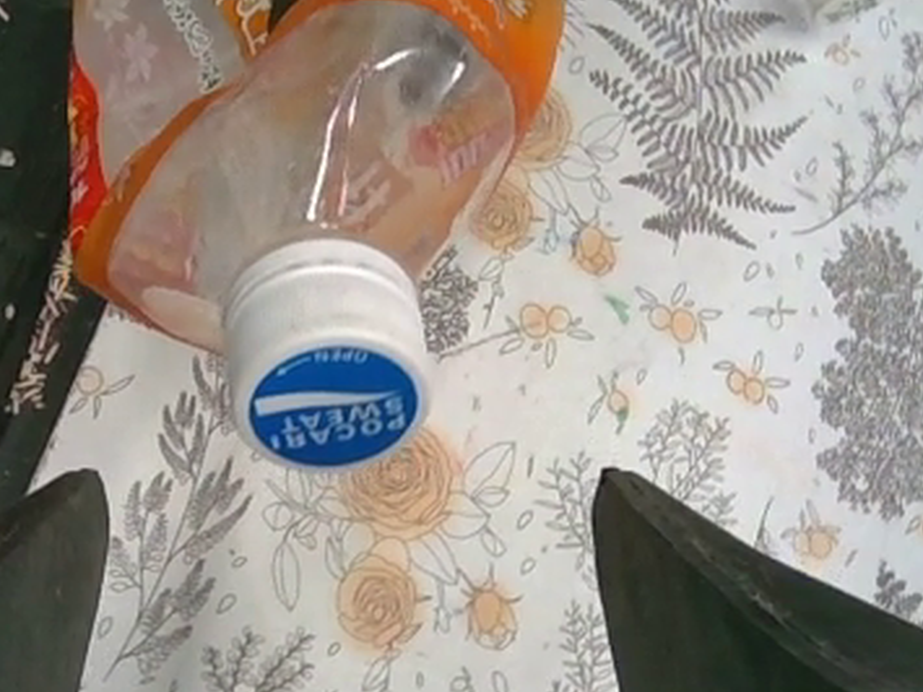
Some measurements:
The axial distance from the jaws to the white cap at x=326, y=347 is 0.4 inches.
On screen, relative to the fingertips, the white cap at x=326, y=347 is higher.
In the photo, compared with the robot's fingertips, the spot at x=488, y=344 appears higher.
